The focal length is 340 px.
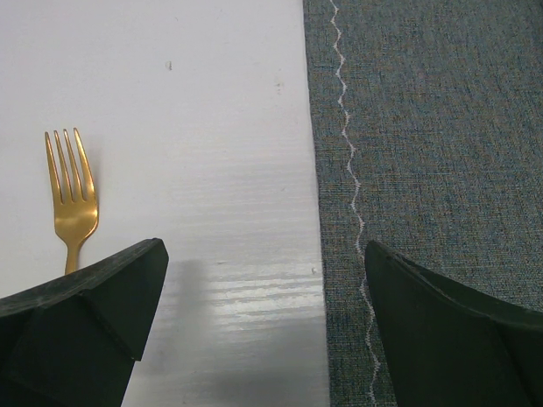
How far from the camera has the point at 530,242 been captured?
0.177 metres

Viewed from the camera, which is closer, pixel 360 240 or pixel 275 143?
pixel 360 240

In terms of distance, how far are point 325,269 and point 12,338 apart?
0.136 metres

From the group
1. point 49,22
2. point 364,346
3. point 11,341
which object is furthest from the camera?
point 49,22

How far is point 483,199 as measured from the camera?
0.187m

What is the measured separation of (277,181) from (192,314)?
8.4 centimetres

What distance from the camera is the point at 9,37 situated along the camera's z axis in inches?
9.53

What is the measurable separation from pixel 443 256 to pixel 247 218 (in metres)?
0.105

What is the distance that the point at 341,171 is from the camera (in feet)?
0.642

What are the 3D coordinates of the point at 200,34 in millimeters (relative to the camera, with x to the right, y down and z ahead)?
(-48, -116, 236)

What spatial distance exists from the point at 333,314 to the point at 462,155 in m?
0.119

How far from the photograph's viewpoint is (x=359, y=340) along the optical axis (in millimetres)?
164

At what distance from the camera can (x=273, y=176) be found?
19.6 centimetres

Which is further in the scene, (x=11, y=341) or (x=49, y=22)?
(x=49, y=22)

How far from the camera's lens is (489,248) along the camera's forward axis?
177mm

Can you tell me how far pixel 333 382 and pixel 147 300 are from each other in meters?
0.093

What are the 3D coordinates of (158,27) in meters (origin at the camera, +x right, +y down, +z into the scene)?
(-0.079, -0.123, 0.240)

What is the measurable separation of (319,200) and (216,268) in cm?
6.6

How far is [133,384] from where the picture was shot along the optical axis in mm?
161

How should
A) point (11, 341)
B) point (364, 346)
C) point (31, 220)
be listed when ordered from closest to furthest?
1. point (11, 341)
2. point (364, 346)
3. point (31, 220)

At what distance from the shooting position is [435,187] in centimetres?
19.0

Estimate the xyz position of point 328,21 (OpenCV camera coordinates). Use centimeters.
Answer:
(4.0, -12.6, 23.7)

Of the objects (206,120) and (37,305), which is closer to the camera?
(37,305)
